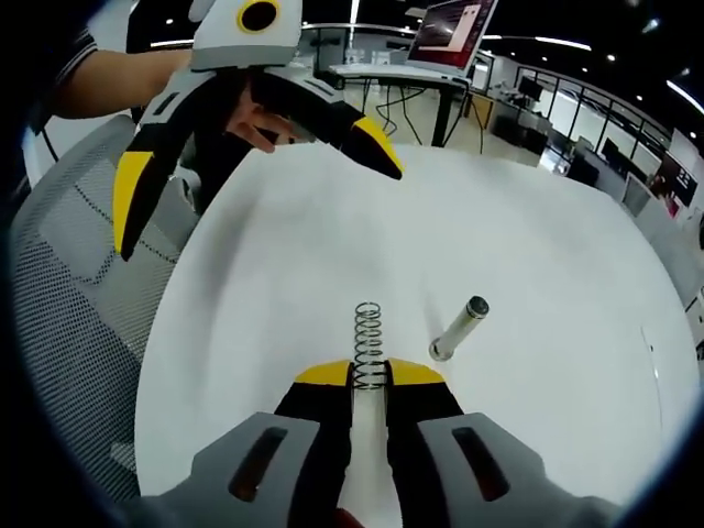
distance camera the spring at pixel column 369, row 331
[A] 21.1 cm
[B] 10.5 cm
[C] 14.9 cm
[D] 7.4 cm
C
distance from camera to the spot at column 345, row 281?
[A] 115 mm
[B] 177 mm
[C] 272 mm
B
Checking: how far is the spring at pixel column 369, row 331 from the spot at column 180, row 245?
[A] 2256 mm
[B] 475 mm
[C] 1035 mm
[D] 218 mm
D
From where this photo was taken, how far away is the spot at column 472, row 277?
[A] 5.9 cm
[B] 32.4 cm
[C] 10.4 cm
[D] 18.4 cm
D
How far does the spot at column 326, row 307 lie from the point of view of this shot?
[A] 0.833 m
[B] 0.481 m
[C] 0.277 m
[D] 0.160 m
D
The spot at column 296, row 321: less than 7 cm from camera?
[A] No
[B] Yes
A
